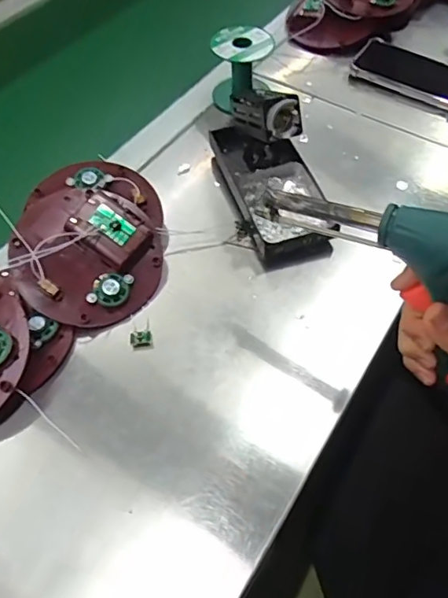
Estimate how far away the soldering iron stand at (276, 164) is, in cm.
46.1
